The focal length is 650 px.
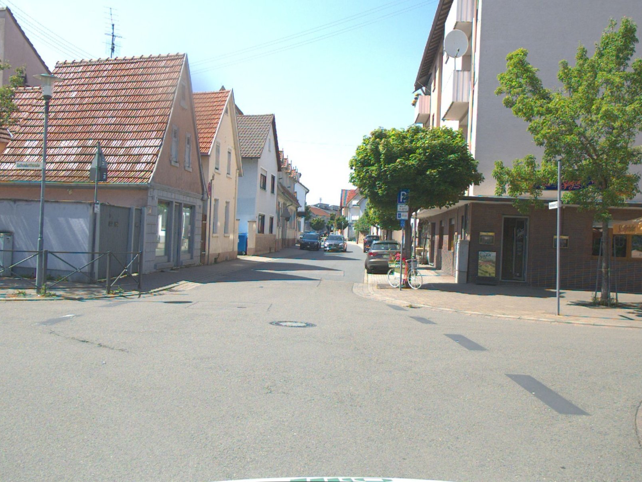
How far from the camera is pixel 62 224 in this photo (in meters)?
16.8

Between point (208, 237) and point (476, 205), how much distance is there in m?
11.7

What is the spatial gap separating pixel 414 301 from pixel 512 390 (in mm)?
10814

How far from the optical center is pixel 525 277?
23.0m

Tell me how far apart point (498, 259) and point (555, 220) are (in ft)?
7.54

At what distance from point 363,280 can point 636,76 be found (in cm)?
1144

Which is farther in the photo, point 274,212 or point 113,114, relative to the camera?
point 274,212

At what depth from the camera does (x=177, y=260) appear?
24.4 meters

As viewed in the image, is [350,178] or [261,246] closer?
[350,178]

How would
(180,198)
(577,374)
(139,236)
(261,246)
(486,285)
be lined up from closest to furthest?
(577,374), (139,236), (486,285), (180,198), (261,246)

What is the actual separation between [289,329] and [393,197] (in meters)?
11.5

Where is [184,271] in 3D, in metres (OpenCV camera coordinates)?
(-4.89, 1.05, 23.15)

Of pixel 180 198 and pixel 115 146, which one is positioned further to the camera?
pixel 180 198

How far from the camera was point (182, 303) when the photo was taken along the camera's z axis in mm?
13837

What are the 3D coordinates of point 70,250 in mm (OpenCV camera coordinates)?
(-6481, 247, 16658)

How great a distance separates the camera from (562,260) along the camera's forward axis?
74.6 feet

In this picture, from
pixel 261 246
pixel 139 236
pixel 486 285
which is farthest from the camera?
pixel 261 246

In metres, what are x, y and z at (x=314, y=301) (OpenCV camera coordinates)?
(-0.15, 1.38, 15.43)

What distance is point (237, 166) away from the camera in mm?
33902

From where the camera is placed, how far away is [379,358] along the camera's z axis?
7.92 meters

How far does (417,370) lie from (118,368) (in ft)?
10.6

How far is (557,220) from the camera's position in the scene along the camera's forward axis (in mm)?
22714

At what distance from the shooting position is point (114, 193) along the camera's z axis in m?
21.0
